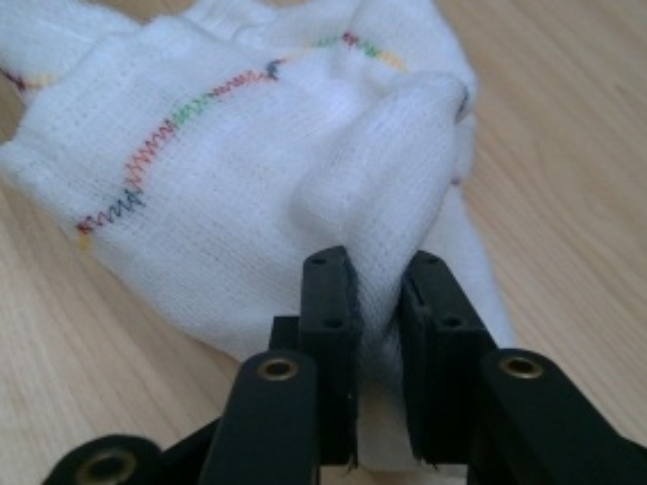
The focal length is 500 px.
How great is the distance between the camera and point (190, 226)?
0.097 meters

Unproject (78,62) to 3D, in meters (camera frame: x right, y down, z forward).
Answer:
(-0.052, -0.038, 0.105)

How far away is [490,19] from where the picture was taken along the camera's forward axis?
230 mm

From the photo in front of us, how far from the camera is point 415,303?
8.2 cm

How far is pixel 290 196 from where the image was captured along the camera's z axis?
0.336 feet

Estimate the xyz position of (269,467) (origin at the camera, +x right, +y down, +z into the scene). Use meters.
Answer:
(-0.006, 0.023, 0.050)

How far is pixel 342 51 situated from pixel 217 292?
80 mm

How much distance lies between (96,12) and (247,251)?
7.1 cm

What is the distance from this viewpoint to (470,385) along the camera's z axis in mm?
74

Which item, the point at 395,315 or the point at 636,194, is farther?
the point at 636,194

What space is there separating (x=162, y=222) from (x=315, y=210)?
0.099 ft

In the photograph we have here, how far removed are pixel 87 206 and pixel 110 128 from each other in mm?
16

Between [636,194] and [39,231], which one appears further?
[636,194]

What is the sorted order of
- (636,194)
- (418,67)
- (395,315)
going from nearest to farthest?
1. (395,315)
2. (418,67)
3. (636,194)

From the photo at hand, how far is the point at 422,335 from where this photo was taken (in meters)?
0.076

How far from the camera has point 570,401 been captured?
0.060 m

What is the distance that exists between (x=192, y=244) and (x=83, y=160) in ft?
0.089

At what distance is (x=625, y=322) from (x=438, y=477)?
86 millimetres

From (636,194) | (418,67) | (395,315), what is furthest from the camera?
(636,194)

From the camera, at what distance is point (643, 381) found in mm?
155

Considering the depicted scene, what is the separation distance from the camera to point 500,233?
0.173m

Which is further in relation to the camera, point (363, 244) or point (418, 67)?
point (418, 67)

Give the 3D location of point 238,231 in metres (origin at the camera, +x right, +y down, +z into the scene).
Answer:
(-0.017, -0.002, 0.098)
